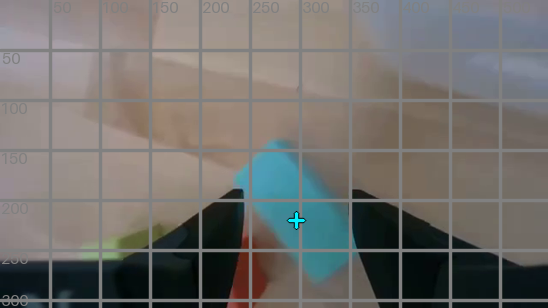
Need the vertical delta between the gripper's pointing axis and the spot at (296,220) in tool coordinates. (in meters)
0.017m down

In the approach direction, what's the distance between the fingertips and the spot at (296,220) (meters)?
0.010m

